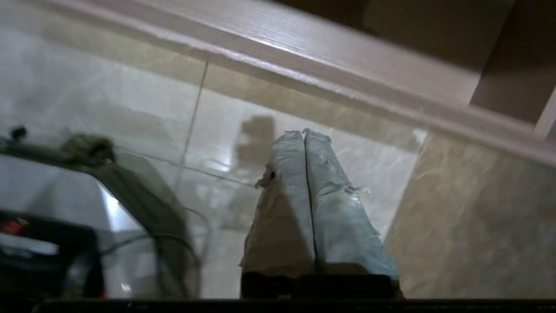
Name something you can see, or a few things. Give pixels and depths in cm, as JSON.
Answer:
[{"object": "pale floor tiles", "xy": [130, 87], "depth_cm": 58.7}]

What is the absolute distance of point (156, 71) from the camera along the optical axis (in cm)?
58.5

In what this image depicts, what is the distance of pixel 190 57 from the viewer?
0.583 metres

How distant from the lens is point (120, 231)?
1.572 feet

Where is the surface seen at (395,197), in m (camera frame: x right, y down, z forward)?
(0.281, 0.094, 0.678)

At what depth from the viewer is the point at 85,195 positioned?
0.460 meters

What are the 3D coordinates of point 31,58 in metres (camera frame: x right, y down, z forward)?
(-0.486, -0.197, 0.546)

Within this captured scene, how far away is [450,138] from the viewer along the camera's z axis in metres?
0.574

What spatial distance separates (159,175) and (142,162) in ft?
0.149

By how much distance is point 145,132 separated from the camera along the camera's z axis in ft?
1.988

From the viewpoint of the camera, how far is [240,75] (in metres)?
0.599

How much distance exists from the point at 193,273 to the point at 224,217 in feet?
0.511

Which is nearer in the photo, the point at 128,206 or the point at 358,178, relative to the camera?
the point at 128,206

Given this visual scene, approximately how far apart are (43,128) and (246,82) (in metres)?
0.434

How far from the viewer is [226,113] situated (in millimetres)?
620

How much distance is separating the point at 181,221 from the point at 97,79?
1.148 feet
